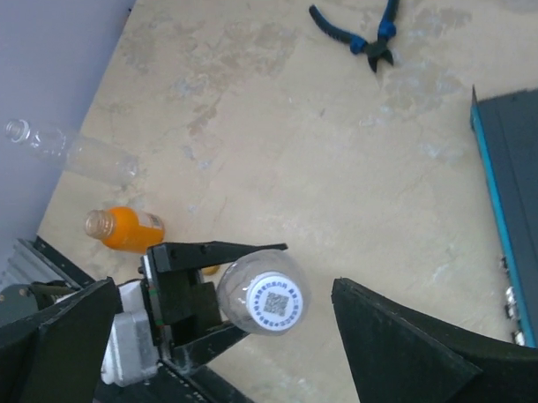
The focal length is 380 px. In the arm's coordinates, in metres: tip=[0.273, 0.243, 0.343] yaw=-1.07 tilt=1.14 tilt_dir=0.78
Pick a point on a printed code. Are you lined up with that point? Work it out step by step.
Printed code: pixel (276, 302)
Going straight down, the gripper lands at: (290, 299)
Gap right in the picture ~ -0.006 m
Gap up in the picture ~ -0.001 m
Picture right, in the arm's axes = (cos(yaw), sin(yaw)) = (cos(-1.07), sin(-1.07)) = (0.480, -0.877)
Picture up, in the arm's axes = (-sin(yaw), cos(yaw)) = (0.877, 0.480)
Move = gap right * picture right + gap up * picture up = -0.006 * (0.480, -0.877) + (-0.001) * (0.877, 0.480) = (-0.004, 0.005) m
Goal = tip + move = (0.273, 0.243) + (-0.004, 0.005) = (0.269, 0.248) m
Distance to move = sqrt((-0.004)**2 + 0.005**2) = 0.006 m
Lined up (within 0.02 m)? 0.006 < 0.02, so yes
